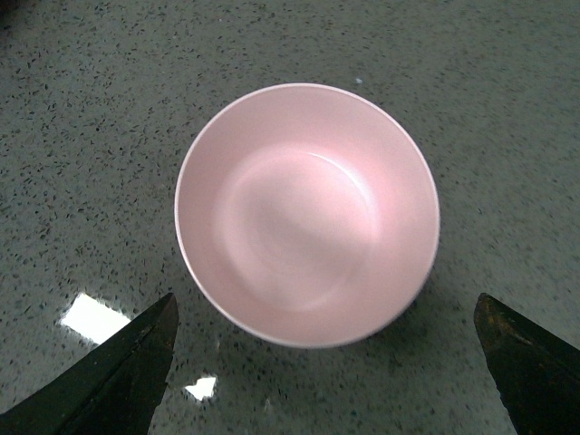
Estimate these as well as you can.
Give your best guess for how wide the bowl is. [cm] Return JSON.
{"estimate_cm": 12.0}

